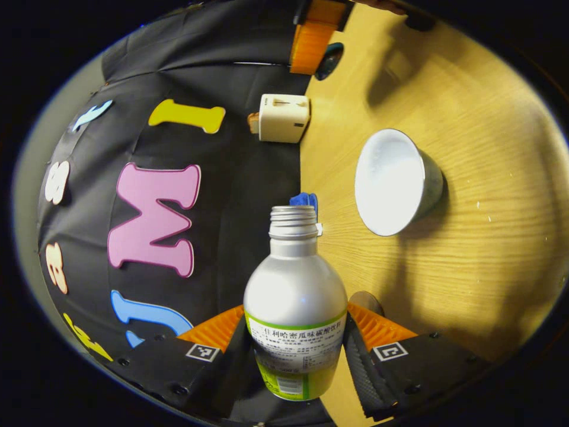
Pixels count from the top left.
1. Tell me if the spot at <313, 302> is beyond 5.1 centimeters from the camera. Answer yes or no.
yes
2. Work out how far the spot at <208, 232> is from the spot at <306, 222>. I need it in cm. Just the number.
43.7
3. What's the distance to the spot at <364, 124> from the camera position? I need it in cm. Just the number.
22.4
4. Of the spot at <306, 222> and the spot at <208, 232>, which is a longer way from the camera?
spot at <208, 232>
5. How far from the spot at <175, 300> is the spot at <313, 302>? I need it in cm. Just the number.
49.0
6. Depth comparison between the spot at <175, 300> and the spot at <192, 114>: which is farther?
spot at <192, 114>
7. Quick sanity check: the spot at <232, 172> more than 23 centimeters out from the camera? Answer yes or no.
yes
